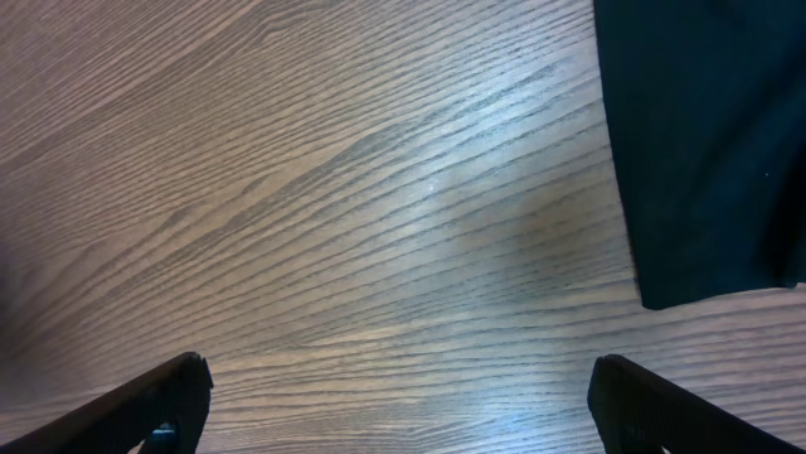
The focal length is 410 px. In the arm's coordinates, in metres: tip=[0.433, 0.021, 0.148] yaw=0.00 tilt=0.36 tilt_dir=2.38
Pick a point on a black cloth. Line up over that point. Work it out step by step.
Black cloth: pixel (703, 57)
Where the gripper would land: (470, 239)
Offset right in the image ≈ 0.107 m
Offset up in the image ≈ 0.097 m
Image right, in the arm's axes = (cos(yaw), sin(yaw)) = (cos(0.00), sin(0.00)) = (1.000, 0.000)
Image up, in the arm's axes = (-sin(yaw), cos(yaw)) = (0.000, 1.000)
Move = offset right * image right + offset up * image up = 0.107 * (1.000, 0.000) + 0.097 * (0.000, 1.000) = (0.107, 0.097) m
Goal = tip + move = (0.433, 0.021) + (0.107, 0.097) = (0.540, 0.118) m
Distance to move = sqrt(0.107^2 + 0.097^2) = 0.144 m
Lined up before the move (within 0.02 m)? 0.144 >= 0.02, so no
